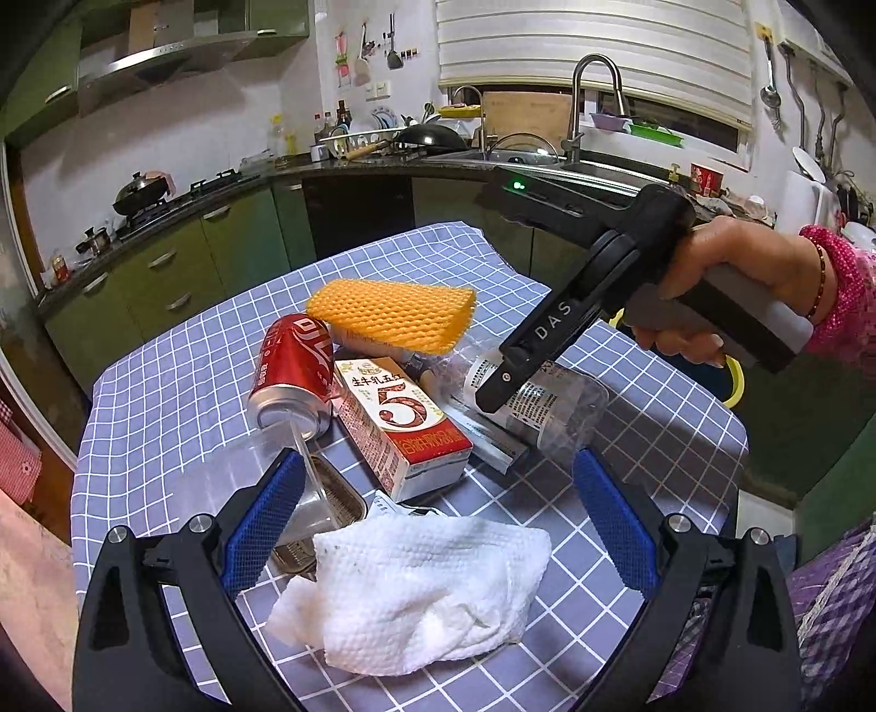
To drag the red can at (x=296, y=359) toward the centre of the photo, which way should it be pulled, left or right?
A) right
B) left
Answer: A
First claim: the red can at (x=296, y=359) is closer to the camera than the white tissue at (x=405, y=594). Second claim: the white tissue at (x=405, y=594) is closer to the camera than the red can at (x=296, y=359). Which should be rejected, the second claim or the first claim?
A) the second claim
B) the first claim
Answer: B
